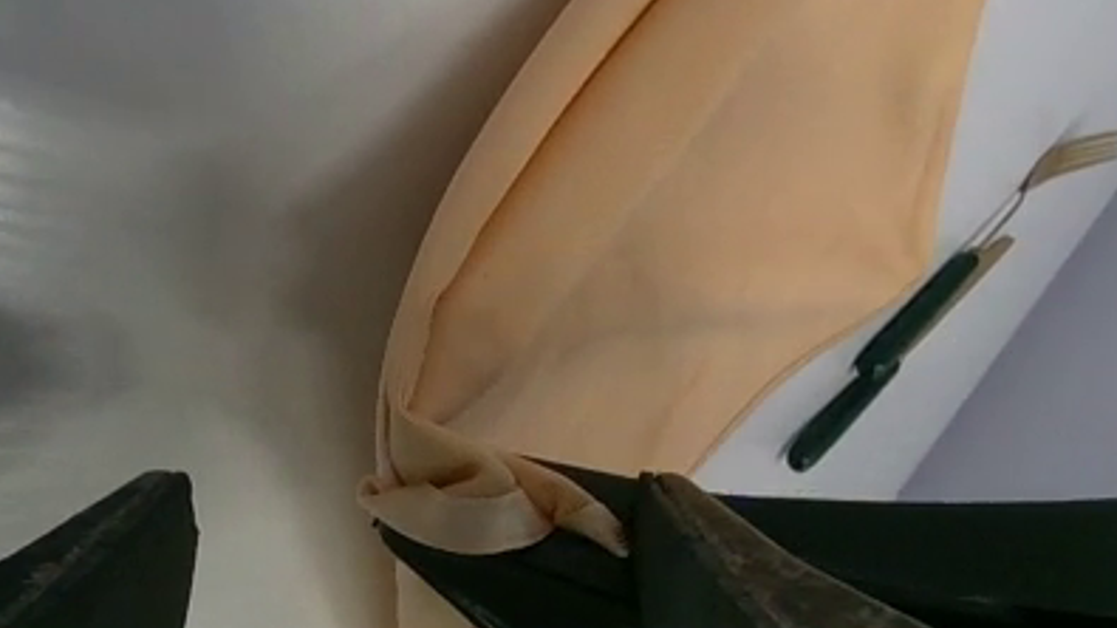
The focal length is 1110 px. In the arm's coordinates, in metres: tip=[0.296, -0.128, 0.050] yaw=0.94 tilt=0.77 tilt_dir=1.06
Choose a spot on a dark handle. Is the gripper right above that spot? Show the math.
Dark handle: pixel (827, 425)
Spot straight below the gripper: (220, 327)
Error right in the picture: about 0.269 m
Error up in the picture: about -0.241 m
Picture right, in the arm's axes = (cos(yaw), sin(yaw)) = (cos(0.94), sin(0.94)) = (0.590, 0.808)
Picture up, in the arm's axes = (-sin(yaw), cos(yaw)) = (-0.808, 0.590)
Move = error right * picture right + error up * picture up = 0.269 * (0.590, 0.808) + (-0.241) * (-0.808, 0.590) = (0.353, 0.075) m
New position = tip + move = (0.296, -0.128) + (0.353, 0.075) = (0.649, -0.053) m
Length of the move = sqrt(0.353^2 + 0.075^2) = 0.361 m
Lined up (within 0.02 m)? 0.361 >= 0.02, so no
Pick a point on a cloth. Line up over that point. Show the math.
Cloth: pixel (702, 185)
Spot straight below the gripper: (220, 327)
Error right in the picture: about 0.125 m
Error up in the picture: about -0.036 m, ignoring height (the point only appears above the landing spot because of the viewpoint)
Picture right, in the arm's axes = (cos(yaw), sin(yaw)) = (cos(0.94), sin(0.94)) = (0.590, 0.808)
Picture up, in the arm's axes = (-sin(yaw), cos(yaw)) = (-0.808, 0.590)
Move = error right * picture right + error up * picture up = 0.125 * (0.590, 0.808) + (-0.036) * (-0.808, 0.590) = (0.103, 0.080) m
New position = tip + move = (0.296, -0.128) + (0.103, 0.080) = (0.399, -0.048) m
Length of the move = sqrt(0.103^2 + 0.080^2) = 0.130 m
Already lined up (within 0.02 m)? 0.130 >= 0.02, so no
